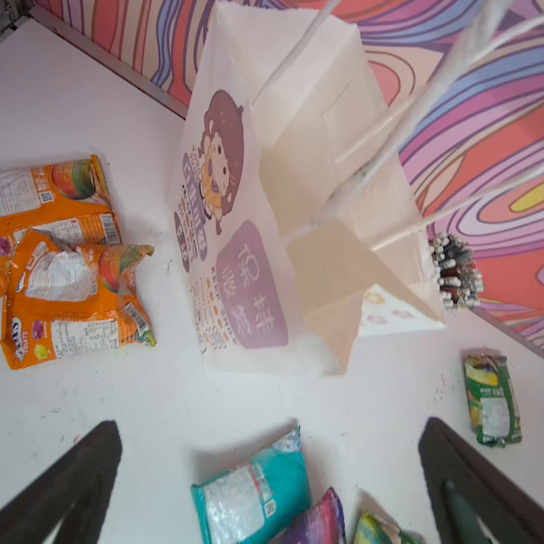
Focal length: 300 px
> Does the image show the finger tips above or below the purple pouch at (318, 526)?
The finger tips appear above the purple pouch at (318, 526) in the image.
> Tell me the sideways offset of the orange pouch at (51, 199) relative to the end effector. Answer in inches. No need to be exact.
My estimate is 9 in to the left.
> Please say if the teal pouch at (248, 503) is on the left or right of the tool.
The answer is left.
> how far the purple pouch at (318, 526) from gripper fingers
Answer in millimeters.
Roughly 317 mm.
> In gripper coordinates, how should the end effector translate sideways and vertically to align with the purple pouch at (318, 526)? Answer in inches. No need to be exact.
You'd move 2 in to the right and 11 in down.
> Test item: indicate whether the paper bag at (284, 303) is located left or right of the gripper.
The paper bag at (284, 303)? right.
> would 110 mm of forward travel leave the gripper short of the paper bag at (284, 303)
no
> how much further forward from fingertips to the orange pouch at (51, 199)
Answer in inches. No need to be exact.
About 11 in along the axis.
